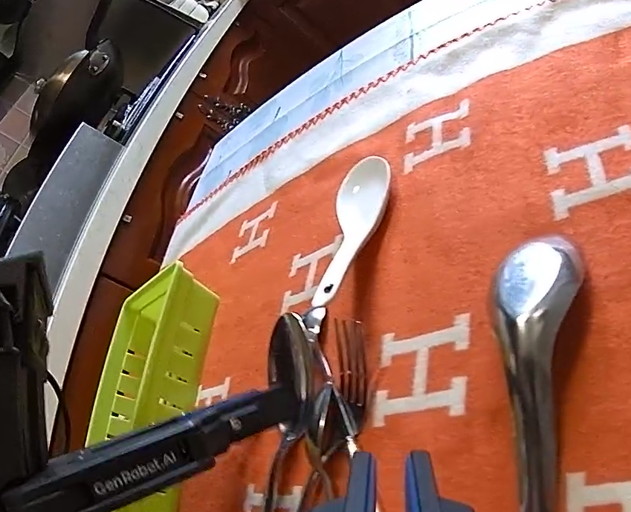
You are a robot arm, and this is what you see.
(1) is pixel (409, 143) more distant from the lens than pixel (77, 262)
A) Yes
B) No
Solution: B
(2) Please compare pixel (328, 197) and pixel (520, 505) and say which is nearer to the camera.
A) pixel (520, 505)
B) pixel (328, 197)
Solution: A
(3) In terms of distance to the camera, which is greater: pixel (82, 57) or pixel (386, 290)?
A) pixel (386, 290)
B) pixel (82, 57)
Solution: B
